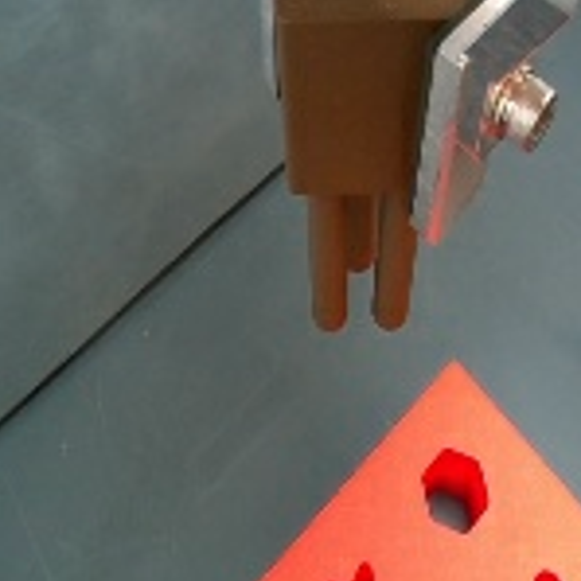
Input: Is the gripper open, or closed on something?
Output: Closed on a brown part
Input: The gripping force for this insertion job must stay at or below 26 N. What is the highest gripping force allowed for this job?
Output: The highest gripping force allowed is 26 N.
Input: closer one? the brown peg @ (x=360, y=79) / the spot at (x=555, y=298)
Output: The brown peg @ (x=360, y=79)
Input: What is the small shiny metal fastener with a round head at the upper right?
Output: Screw
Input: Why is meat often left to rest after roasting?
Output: Resting helps the meat keep its juices when it is cut.
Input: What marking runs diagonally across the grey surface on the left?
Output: A thin black line
Input: distance from camera to the spot at (x=298, y=37) in cm? Spell it out.
Output: Twelve centimetres
Input: What's the camera depth reading for the spot at (x=493, y=352) in cm? Spell it out.
Output: Forty-one centimetres
